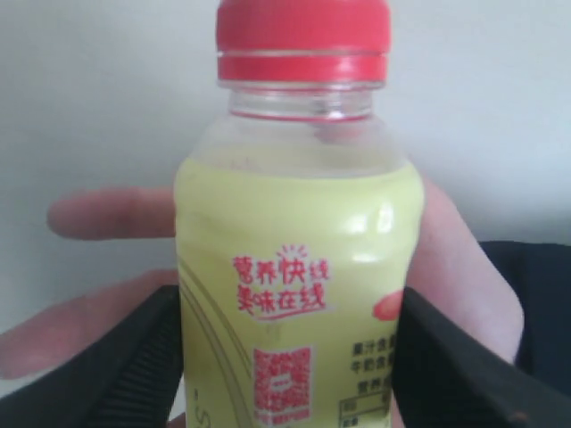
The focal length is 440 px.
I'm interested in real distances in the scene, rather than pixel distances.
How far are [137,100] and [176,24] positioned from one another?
0.042m

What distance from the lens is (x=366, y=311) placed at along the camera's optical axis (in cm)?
8.9

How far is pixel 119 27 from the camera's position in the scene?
216 millimetres

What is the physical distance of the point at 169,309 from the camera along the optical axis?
0.103 meters

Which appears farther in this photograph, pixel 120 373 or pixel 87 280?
pixel 87 280

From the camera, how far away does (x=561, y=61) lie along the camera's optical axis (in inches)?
8.91

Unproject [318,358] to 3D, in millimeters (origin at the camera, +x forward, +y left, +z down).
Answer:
(88, -7, 33)

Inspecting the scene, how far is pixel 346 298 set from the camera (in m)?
0.086

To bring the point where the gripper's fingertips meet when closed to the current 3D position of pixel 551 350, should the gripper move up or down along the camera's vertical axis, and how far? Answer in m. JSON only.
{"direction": "down", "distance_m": 0.021}

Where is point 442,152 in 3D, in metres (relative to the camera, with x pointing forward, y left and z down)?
(0.231, -0.083, -0.023)

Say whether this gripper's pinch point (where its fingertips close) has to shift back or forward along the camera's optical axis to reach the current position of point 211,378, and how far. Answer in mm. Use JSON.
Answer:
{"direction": "back", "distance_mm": 25}

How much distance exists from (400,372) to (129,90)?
7.17 inches

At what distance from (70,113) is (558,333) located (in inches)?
9.10

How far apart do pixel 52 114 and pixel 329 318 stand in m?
0.195

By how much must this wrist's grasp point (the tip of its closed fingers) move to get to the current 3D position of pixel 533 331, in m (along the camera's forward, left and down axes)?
(0.034, -0.087, 0.015)

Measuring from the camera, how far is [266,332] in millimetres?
85

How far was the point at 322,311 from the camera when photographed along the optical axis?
8.6 cm

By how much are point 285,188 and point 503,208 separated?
195mm

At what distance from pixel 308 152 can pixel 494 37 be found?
7.30 inches

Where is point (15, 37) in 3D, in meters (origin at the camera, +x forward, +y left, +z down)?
(0.215, 0.130, -0.077)

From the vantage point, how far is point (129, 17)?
0.708 ft

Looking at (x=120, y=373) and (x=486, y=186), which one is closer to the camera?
(x=120, y=373)

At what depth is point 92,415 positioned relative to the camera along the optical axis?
6.5 cm

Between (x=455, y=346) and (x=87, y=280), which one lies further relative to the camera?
(x=87, y=280)

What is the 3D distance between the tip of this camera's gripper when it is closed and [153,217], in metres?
0.055
